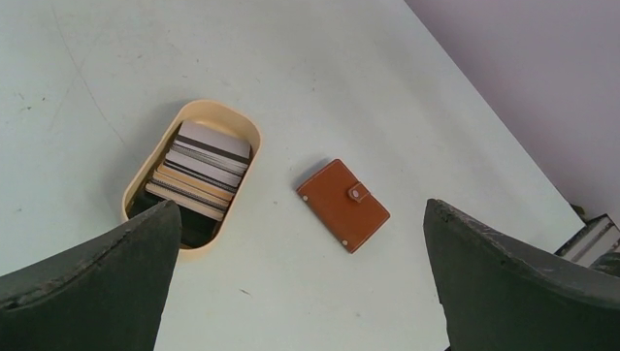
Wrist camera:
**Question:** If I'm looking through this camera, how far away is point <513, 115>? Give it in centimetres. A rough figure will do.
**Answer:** About 85 centimetres from the camera.

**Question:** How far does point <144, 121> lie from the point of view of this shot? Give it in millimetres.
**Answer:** I'd estimate 493 millimetres.

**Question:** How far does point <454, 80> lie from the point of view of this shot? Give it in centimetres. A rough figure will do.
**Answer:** It's 80 centimetres away.

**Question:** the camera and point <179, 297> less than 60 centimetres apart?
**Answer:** Yes.

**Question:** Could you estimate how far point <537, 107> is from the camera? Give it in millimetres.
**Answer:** Maybe 810 millimetres.

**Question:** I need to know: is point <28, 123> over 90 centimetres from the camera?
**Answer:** No.

